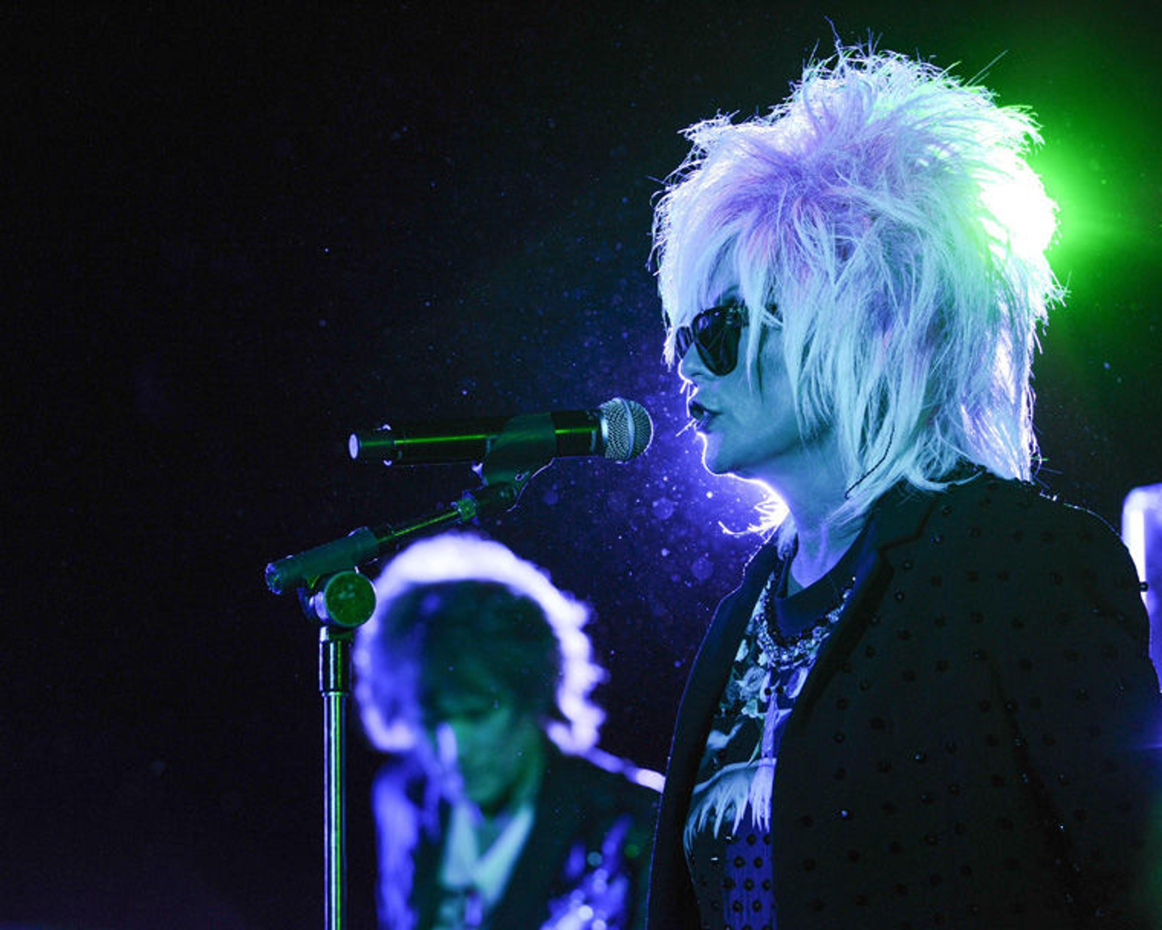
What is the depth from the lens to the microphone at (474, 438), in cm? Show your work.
Edge pixels: (350, 434), (652, 428)
True size parallel to the image plane ≈ 22.7 cm
Size in pixels = √((652 − 350)² + (434 − 428)²) = 302 px
Focal length ≈ 3470 px
Depth = focal length × true size ÷ size in pixels = 3470 × 22.7 ÷ 302 = 260.8 cm
